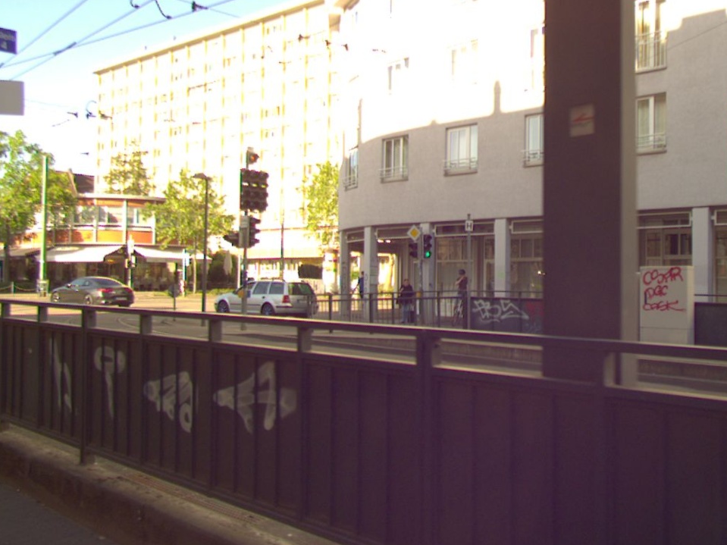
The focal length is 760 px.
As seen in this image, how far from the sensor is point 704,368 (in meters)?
10.2

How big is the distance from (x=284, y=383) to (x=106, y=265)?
60919 mm

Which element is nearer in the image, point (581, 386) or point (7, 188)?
point (581, 386)

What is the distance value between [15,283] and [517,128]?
69.0 m

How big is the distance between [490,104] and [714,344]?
14.0 m

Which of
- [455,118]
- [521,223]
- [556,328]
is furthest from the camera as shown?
[455,118]

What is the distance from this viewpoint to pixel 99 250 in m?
66.5

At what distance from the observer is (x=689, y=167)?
63.1ft

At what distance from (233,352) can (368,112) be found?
14397 millimetres

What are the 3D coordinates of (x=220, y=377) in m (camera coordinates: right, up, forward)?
(-2.20, -1.60, 12.22)

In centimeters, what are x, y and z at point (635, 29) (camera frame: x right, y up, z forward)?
(83, 71, 220)

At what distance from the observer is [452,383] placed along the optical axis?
37.2 feet

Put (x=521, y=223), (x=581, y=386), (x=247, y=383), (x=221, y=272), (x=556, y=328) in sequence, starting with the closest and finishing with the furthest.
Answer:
(x=581, y=386), (x=247, y=383), (x=556, y=328), (x=521, y=223), (x=221, y=272)

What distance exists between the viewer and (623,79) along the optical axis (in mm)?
2216

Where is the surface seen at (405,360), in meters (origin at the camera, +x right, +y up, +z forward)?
(0.81, -1.58, 14.04)

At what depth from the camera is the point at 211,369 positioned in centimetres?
1342

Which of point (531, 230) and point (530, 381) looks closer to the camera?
point (530, 381)

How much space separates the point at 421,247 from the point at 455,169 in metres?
2.90

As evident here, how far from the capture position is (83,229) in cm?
6706

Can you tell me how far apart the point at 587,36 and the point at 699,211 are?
18.6 m

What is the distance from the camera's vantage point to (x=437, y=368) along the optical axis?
43.7 ft

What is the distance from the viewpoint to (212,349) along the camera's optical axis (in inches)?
694

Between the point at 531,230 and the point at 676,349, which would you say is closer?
the point at 676,349
